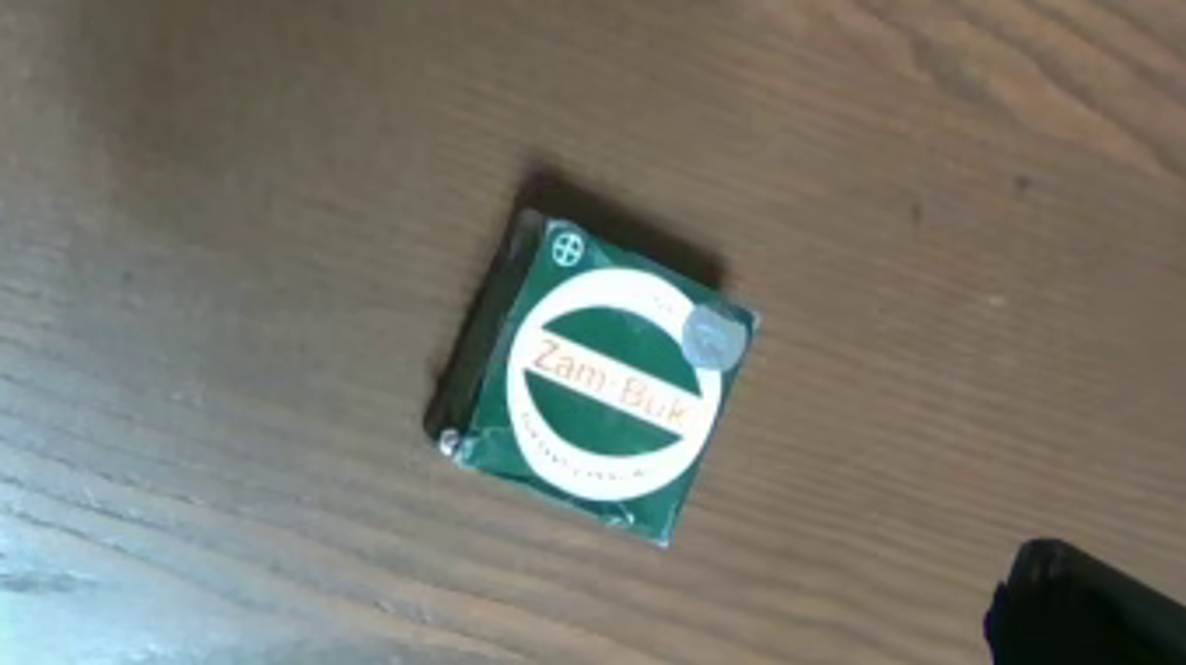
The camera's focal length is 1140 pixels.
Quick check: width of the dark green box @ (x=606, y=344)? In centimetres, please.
6.5 cm

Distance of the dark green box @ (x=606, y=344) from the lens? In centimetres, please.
26.9 cm

